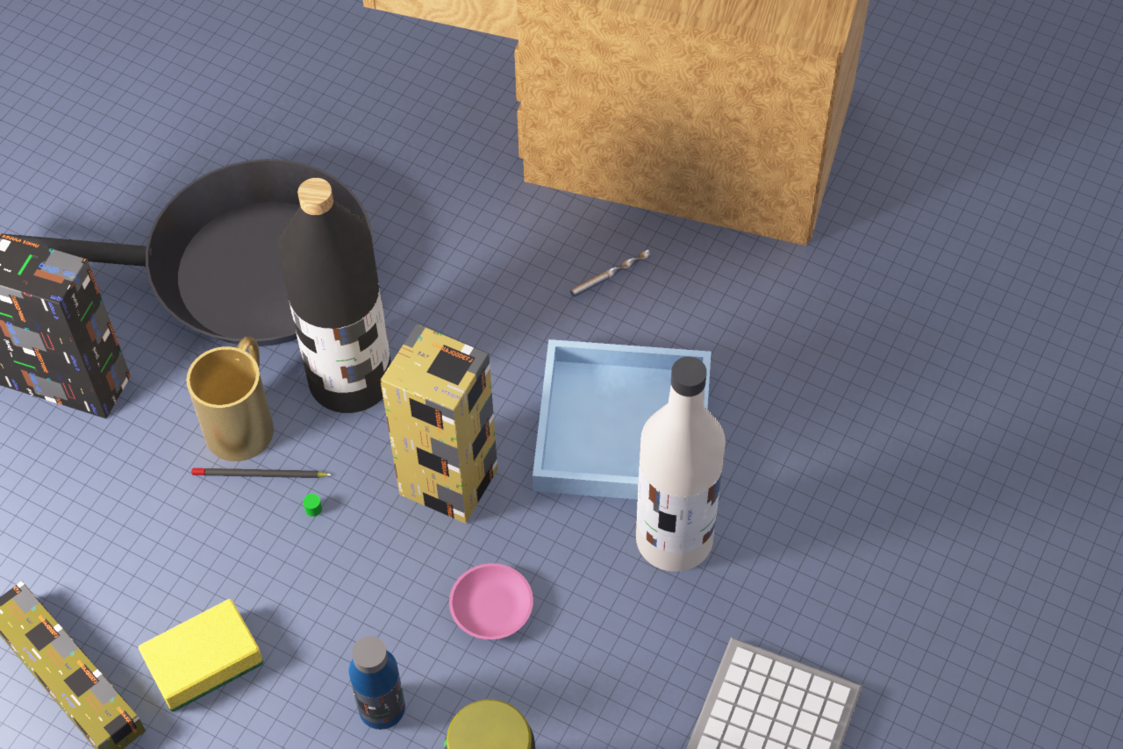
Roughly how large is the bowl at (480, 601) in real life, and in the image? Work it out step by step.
Real span ≈ 8.0 cm
Endpoints: (449, 601), (532, 601)
Span in pixels = 532 - 449 = 83 px
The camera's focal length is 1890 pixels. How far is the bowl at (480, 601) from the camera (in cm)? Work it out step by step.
Depth = focal length × real span / span in pixels = 1890 × 8.0 / 83 = 182.2 cm
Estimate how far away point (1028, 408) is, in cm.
193.6
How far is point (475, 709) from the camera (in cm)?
163.8
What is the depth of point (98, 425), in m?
1.935
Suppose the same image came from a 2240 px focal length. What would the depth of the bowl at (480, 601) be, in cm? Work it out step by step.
Depth = focal length × real span / span in pixels = 2240 × 8.0 / 83 = 215.9 cm
